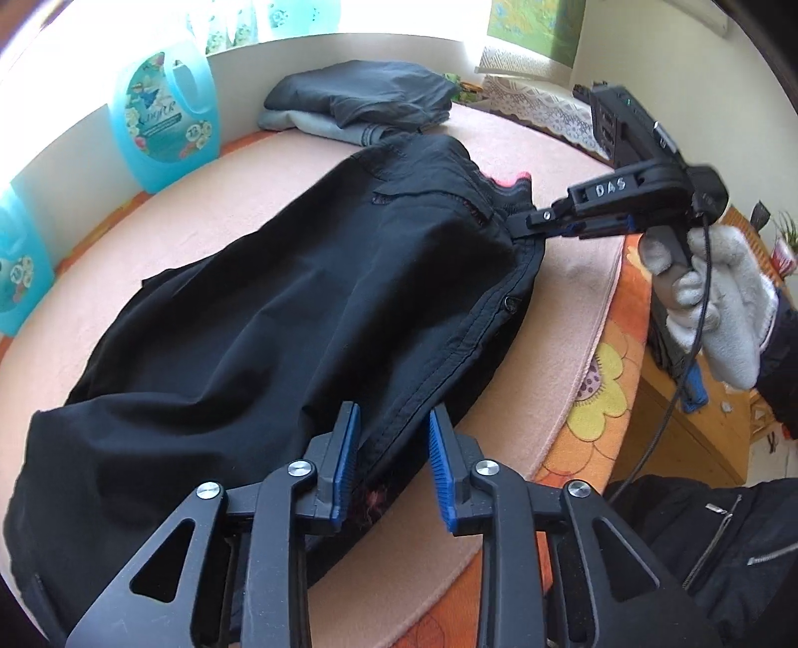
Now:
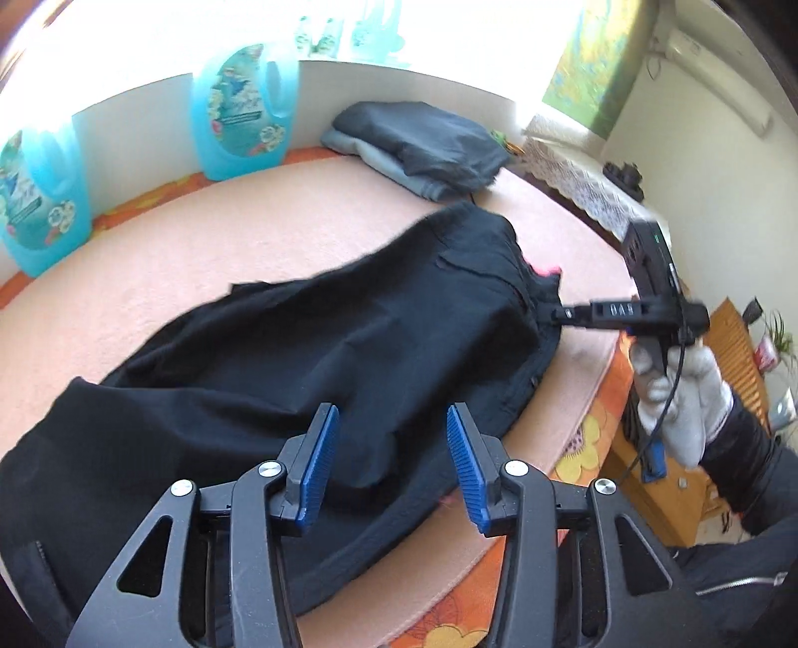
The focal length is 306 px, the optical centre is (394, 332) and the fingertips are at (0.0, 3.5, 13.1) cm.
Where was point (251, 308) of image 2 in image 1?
[159, 300]
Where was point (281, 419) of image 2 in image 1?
[188, 411]
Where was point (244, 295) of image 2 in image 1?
[153, 289]
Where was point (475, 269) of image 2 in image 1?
[412, 191]
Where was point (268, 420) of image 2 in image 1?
[177, 414]
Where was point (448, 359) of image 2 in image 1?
[379, 302]
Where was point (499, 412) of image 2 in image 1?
[452, 353]
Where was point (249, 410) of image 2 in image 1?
[157, 407]
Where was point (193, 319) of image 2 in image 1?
[112, 327]
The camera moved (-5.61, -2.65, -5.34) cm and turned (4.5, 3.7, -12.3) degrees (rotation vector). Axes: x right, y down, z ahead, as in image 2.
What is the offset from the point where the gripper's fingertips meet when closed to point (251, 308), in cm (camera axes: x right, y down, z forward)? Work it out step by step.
Match in image 1: (159, 300)
Lens distortion: too large to triangulate
Depth by eye ~ 21.6 cm
Right of the camera ~ -10.9 cm
Down from the camera ~ -1.8 cm
From the fingertips = (right, down, depth) - fingertips = (-10.9, -1.8, 21.6) - (0.0, 3.5, 13.1) = (-10.9, -5.3, 8.5) cm
Between the fingers? no
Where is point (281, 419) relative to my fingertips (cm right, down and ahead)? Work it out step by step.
Match in image 1: (188, 411)
Lens distortion: too large to triangulate
Depth by eye ~ 17.2 cm
Right of the camera ~ -6.8 cm
Down from the camera ~ 5.3 cm
From the fingertips = (right, down, depth) - fingertips = (-6.8, 5.3, 17.2) - (0.0, 3.5, 13.1) = (-6.8, 1.8, 4.1) cm
Between the fingers? no
